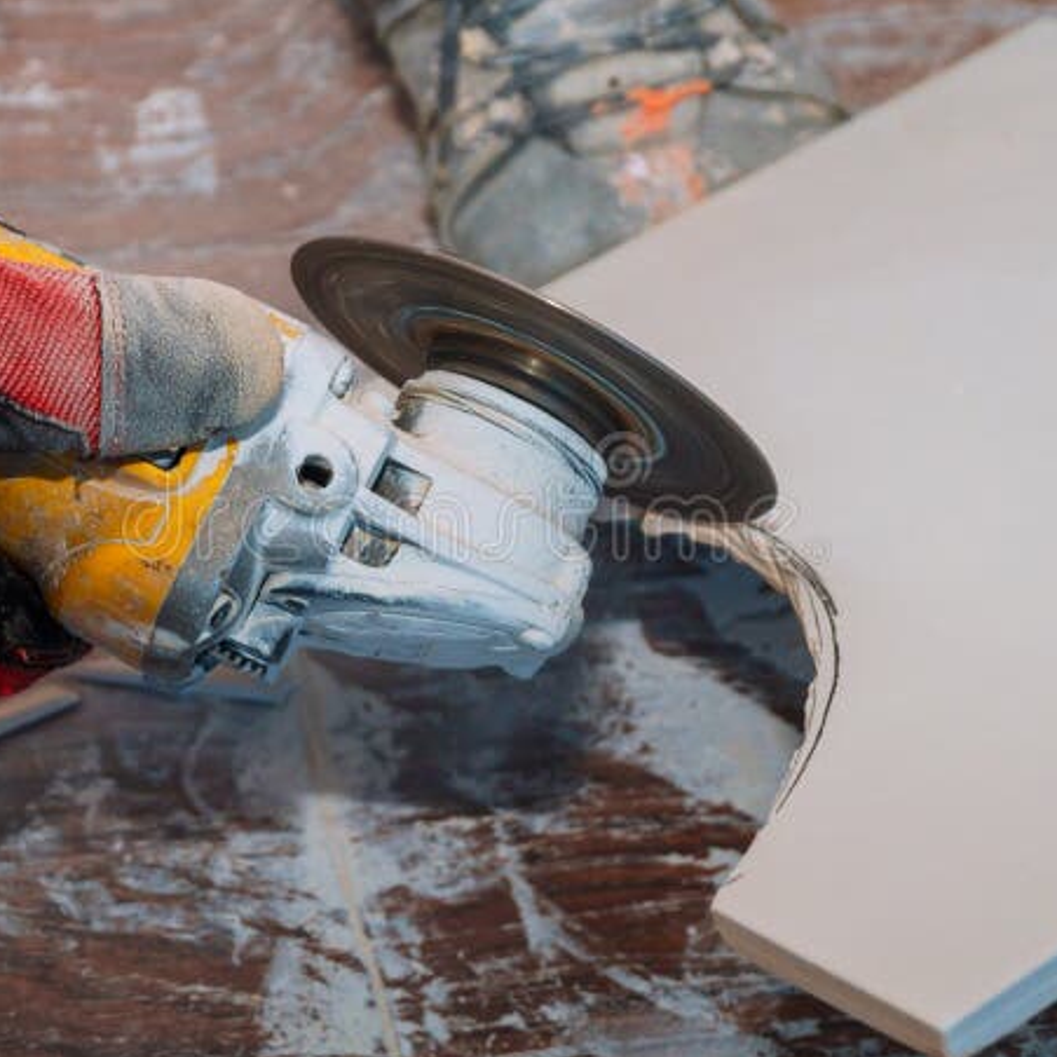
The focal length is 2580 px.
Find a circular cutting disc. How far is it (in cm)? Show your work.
Position in the image: (537, 371)
Endpoints: (303, 249), (772, 488)
Size in the image = √((772 - 303)² + (488 - 249)²) = 526 px
Real size ≈ 12.3 cm
Distance = focal length × real size / size in the image = 2580 × 12.3 / 526 = 60.3 cm
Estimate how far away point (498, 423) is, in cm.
58.6
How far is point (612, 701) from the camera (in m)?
0.690
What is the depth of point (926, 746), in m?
0.565
